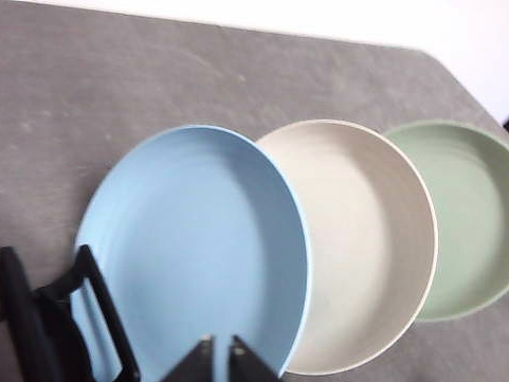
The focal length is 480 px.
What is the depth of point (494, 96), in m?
1.275
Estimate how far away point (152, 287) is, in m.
0.359
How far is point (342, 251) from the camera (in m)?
0.383
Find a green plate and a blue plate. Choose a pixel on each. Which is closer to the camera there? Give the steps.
Green plate: at (483, 189), depth ≈ 46.7 cm
Blue plate: at (194, 232), depth ≈ 34.3 cm
Comparison: 34.3 < 46.7
Closer to the camera: blue plate
